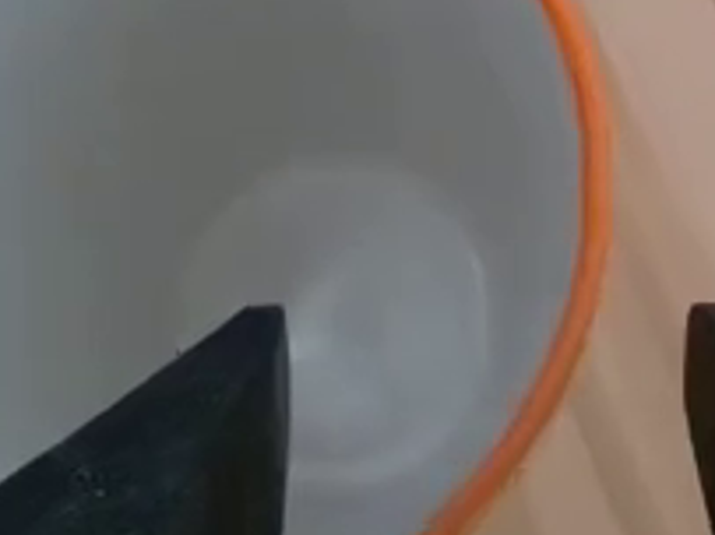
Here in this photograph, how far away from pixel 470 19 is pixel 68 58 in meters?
0.049

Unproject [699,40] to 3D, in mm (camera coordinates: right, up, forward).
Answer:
(65, 43, 211)

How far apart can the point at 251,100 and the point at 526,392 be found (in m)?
0.059

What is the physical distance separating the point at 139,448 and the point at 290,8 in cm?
7.1

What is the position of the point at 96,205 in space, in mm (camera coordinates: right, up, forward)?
(-33, 8, 148)

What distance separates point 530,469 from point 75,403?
0.281 ft

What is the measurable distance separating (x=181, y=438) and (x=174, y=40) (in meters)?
0.072

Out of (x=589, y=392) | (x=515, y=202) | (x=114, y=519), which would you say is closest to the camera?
(x=114, y=519)

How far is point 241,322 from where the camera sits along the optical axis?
0.103 meters

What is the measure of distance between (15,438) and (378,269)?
1.99 inches

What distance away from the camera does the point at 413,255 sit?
153 mm

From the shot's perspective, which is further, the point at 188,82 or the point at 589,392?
the point at 589,392

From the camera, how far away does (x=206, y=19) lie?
0.449 feet

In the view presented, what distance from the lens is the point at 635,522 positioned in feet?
0.635

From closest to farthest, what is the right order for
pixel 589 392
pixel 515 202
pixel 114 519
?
pixel 114 519 → pixel 515 202 → pixel 589 392

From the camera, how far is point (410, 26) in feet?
0.417

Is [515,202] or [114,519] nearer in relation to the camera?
[114,519]

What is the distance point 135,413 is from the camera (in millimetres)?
83

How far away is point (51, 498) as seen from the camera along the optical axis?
70 millimetres

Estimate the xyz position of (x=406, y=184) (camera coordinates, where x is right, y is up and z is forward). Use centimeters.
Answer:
(0.6, 1.1, 14.9)

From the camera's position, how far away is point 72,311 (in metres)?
0.148

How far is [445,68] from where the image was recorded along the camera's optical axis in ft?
0.421
